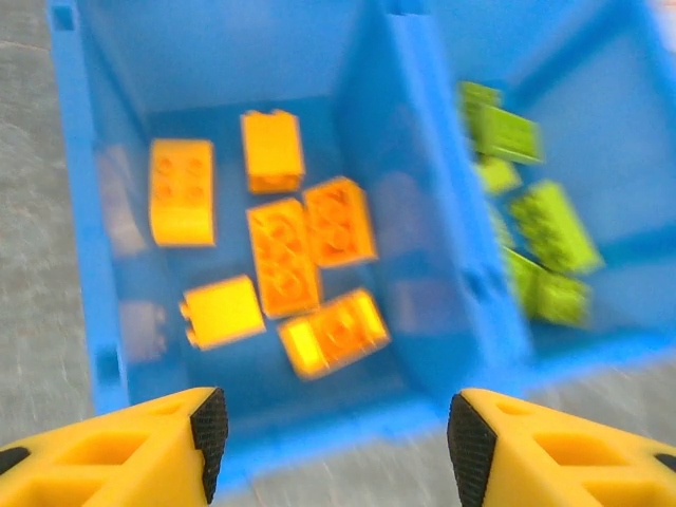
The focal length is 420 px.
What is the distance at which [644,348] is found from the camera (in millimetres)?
245

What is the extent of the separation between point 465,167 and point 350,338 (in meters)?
0.117

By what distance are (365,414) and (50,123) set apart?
0.852 feet

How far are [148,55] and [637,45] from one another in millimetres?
271

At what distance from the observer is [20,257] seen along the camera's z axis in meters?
0.240

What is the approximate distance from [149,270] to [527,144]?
0.271 m

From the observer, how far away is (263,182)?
254 millimetres

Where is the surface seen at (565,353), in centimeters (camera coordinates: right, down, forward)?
(14.1, 6.0, 24.9)

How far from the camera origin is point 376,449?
0.850ft

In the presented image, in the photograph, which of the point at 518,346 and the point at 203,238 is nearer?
the point at 518,346

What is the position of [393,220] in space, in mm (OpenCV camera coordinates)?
(34, -19, 231)

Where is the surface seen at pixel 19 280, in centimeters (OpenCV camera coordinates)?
(-18.1, 1.5, 23.8)

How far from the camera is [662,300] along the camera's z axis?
24.5 cm

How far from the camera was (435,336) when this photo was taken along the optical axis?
0.675ft

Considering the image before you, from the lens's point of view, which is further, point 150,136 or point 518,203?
point 518,203

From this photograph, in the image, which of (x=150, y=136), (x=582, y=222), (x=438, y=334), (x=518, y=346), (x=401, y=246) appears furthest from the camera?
(x=582, y=222)

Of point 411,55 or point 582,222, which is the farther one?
point 582,222

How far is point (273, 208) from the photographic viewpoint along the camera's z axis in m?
0.250

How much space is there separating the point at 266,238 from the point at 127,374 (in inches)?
4.69

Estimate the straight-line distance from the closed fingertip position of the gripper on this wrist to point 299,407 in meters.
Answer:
0.169

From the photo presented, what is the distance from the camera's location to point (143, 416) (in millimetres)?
74

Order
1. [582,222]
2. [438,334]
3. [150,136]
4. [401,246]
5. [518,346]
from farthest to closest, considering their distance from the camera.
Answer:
1. [582,222]
2. [150,136]
3. [401,246]
4. [438,334]
5. [518,346]

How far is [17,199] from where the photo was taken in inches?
9.71

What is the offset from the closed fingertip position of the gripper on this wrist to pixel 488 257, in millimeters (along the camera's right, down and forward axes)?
(65, -34, 82)

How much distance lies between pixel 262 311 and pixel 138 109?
0.143 m

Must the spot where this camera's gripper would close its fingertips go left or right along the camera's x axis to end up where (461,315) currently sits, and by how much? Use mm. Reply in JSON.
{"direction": "right", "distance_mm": 54}

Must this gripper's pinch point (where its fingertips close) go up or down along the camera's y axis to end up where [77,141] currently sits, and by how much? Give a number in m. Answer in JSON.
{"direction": "up", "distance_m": 0.077}
